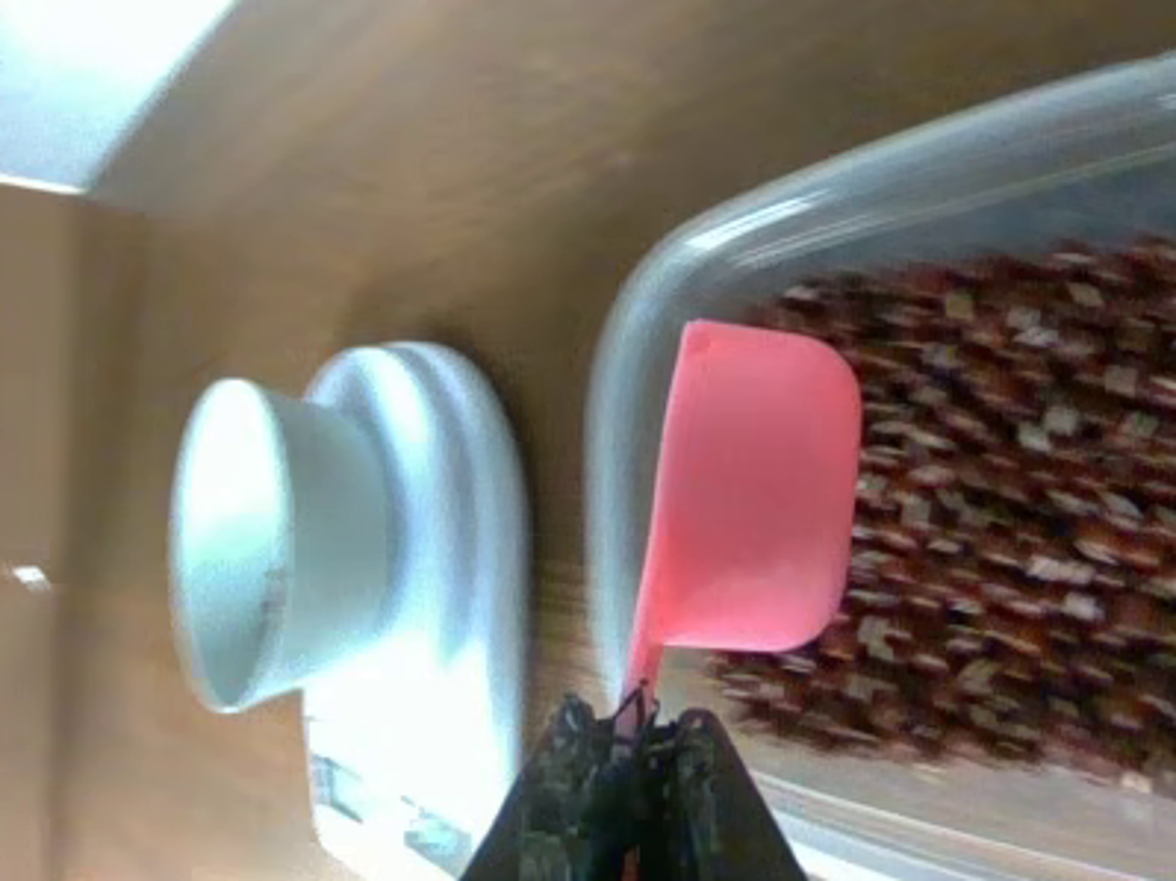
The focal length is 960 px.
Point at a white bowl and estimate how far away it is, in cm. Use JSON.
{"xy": [313, 484], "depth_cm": 32.0}
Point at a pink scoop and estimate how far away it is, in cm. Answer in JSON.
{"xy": [758, 461], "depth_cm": 11.4}
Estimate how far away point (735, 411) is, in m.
0.116
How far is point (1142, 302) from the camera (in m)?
0.158
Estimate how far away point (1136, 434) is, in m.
0.158
